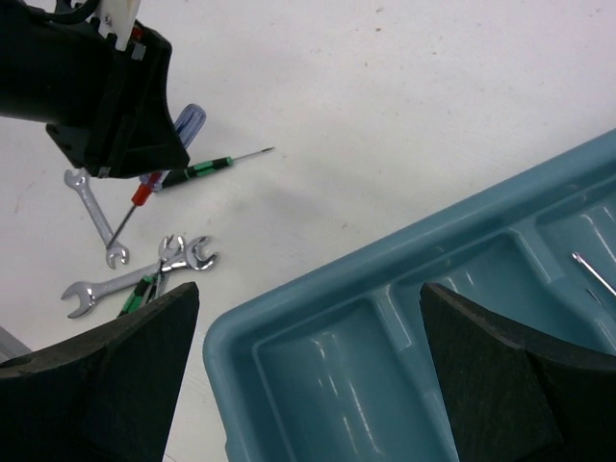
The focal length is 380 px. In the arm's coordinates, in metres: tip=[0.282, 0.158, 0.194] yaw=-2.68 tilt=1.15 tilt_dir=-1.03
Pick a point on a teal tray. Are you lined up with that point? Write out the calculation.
Teal tray: pixel (318, 289)
Spot straight below the gripper: (353, 325)
Offset right in the image ≈ -0.017 m
Offset up in the image ≈ 0.021 m
Image right, in the arm's axes = (cos(yaw), sin(yaw)) = (cos(-2.68), sin(-2.68)) = (-0.895, -0.445)
Image up, in the arm's axes = (-sin(yaw), cos(yaw)) = (0.445, -0.895)
Move = offset right · image right + offset up · image up = -0.017 · (-0.895, -0.445) + 0.021 · (0.445, -0.895) = (0.025, -0.011) m
Goal = tip + move = (0.282, 0.158) + (0.025, -0.011) = (0.307, 0.147) m
Length of the move = √(0.025² + (-0.011)²) = 0.027 m
Lined up (within 0.02 m)? 0.027 ≥ 0.02, so no
